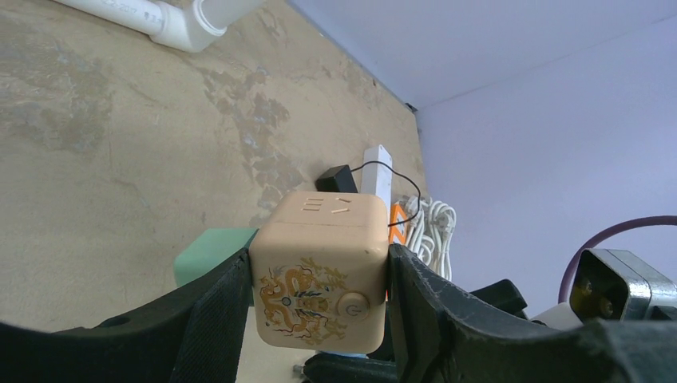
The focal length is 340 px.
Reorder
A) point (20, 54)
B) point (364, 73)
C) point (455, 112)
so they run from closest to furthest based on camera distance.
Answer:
point (20, 54) → point (364, 73) → point (455, 112)

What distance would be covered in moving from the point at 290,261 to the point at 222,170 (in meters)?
0.230

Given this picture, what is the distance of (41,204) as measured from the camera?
0.211 m

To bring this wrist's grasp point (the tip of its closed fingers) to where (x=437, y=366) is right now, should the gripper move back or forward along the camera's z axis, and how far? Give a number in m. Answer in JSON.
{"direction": "back", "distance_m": 0.060}

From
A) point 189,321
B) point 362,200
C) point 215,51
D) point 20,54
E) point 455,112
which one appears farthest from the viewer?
point 455,112

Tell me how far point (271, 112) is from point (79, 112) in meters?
0.205

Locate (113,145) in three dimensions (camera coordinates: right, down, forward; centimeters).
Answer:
(-17.2, -3.6, 25.4)

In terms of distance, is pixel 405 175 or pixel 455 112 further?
pixel 455 112

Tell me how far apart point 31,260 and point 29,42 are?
14.2 centimetres

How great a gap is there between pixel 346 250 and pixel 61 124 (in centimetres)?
22.6

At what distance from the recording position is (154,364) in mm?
67

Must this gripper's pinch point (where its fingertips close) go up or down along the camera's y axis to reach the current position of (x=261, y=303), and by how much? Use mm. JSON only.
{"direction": "down", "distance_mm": 21}

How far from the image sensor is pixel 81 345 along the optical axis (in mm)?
49

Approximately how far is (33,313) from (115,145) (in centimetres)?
12.0

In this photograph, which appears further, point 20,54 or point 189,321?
point 20,54

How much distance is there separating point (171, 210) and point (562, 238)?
2.484 ft

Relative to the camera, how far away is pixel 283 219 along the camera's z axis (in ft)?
0.473

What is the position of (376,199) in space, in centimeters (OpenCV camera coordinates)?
(1.6, 0.2, 16.7)

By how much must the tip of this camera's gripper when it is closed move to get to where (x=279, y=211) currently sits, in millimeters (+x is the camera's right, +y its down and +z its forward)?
(-20, -17, 3)

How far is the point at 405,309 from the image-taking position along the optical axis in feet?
0.383

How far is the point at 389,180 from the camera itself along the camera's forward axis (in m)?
0.591

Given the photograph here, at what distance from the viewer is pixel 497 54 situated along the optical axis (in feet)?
2.448

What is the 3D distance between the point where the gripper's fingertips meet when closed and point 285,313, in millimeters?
30

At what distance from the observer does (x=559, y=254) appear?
28.48 inches

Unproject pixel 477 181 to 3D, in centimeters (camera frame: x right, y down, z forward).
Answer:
(32.9, -3.2, 84.2)

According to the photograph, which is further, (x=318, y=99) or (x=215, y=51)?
(x=318, y=99)

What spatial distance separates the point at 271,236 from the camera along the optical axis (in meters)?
0.134
